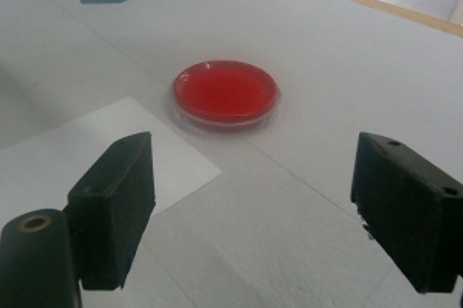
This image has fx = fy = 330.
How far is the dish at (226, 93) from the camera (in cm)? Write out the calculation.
Physical span ≈ 7.6 cm
Opposite edges: (171, 88), (277, 100)
Span in the image = √((277 - 171)² + (100 - 88)²) = 107 px
Distance = focal length · physical span / span in the image = 330 · 7.6 / 107 = 23.4 cm
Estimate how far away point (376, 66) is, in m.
0.302
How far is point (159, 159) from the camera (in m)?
0.205
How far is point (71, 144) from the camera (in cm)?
21.3
